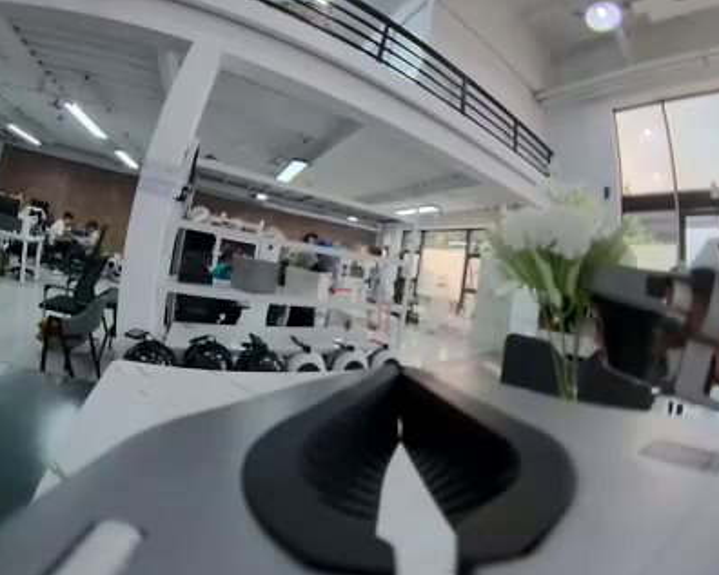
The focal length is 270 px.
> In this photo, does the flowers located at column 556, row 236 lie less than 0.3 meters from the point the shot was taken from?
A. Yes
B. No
A
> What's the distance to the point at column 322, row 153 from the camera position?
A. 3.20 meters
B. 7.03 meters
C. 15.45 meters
A
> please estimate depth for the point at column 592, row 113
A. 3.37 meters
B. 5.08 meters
A
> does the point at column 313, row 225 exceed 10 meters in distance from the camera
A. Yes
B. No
B
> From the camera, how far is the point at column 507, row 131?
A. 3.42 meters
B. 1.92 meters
A
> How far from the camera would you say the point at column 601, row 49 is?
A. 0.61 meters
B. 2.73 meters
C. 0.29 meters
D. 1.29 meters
B
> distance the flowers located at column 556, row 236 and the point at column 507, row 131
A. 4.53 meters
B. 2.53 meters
A
